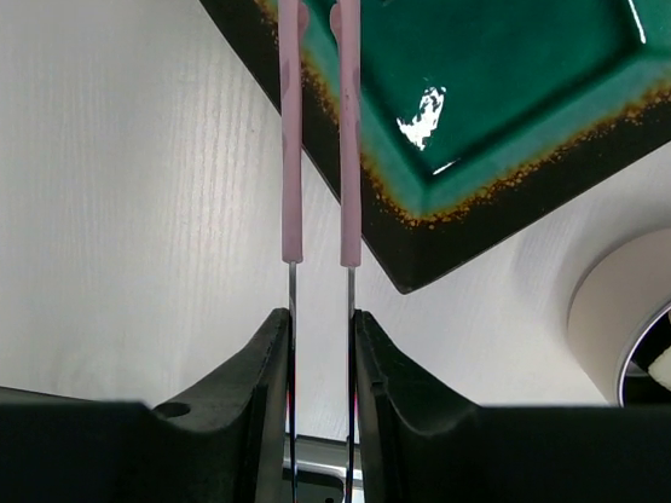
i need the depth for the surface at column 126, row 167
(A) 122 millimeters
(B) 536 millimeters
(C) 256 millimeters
C
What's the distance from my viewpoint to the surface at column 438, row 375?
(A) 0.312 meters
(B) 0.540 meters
A
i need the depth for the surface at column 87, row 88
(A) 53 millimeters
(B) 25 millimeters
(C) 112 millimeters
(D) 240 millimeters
D
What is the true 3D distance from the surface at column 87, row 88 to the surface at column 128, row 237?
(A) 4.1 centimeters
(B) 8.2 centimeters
B
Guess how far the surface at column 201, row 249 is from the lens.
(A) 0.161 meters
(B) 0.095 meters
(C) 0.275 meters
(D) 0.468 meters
C
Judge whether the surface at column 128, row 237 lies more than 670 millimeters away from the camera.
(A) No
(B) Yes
A
